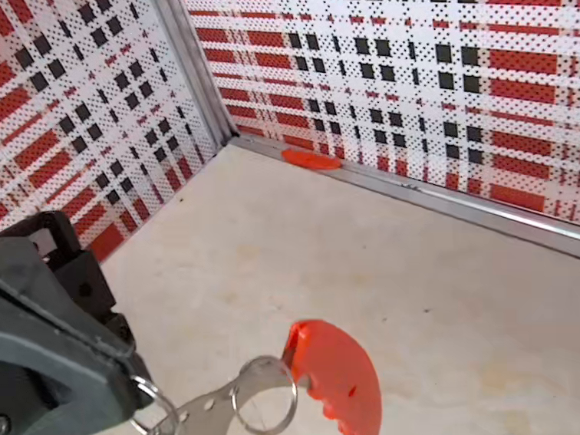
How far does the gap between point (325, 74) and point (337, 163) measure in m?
0.133

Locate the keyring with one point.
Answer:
(242, 404)

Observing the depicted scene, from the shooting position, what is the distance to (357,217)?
704mm

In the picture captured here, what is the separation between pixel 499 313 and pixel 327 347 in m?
0.426

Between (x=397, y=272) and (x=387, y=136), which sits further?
(x=387, y=136)

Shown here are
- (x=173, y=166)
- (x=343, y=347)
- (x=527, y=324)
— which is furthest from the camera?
(x=173, y=166)

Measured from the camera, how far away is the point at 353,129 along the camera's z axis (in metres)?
0.779

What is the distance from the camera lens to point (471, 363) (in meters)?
0.516

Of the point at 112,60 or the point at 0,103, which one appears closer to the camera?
the point at 0,103

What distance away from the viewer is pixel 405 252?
2.096 feet

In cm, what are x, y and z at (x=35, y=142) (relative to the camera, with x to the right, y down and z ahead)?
(-36.6, -9.9, 73.7)

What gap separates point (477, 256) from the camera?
0.605 metres

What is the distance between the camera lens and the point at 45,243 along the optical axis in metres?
0.210

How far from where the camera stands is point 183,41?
86.5cm

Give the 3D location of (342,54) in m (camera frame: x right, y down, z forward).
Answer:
(0.068, -0.198, 0.697)

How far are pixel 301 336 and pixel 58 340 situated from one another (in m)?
0.077

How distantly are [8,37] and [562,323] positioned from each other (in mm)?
734

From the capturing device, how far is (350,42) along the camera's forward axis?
2.224 ft
